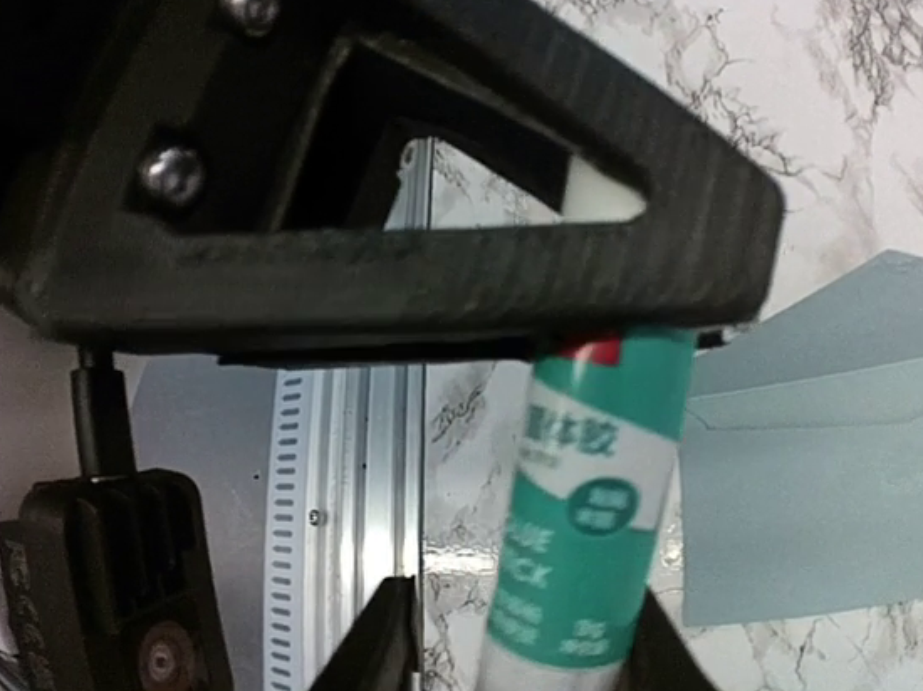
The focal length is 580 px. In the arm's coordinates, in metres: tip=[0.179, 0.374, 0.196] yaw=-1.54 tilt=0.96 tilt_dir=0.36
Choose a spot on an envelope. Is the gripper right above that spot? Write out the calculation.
Envelope: pixel (858, 448)
Spot straight below the gripper: (655, 566)
Offset right in the picture ≈ 0.101 m
Offset up in the picture ≈ 0.040 m
Picture right, in the arm's axes = (cos(yaw), sin(yaw)) = (cos(-1.54), sin(-1.54)) = (0.031, -1.000)
Picture up, in the arm's axes = (-sin(yaw), cos(yaw)) = (1.000, 0.031)
Move = offset right · picture right + offset up · picture up = 0.101 · (0.031, -1.000) + 0.040 · (1.000, 0.031) = (0.043, -0.100) m
New position = tip + move = (0.179, 0.374) + (0.043, -0.100) = (0.222, 0.274) m
Length of the move = √(0.043² + (-0.100)²) = 0.109 m
Lined up (within 0.02 m)? 0.109 ≥ 0.02, so no
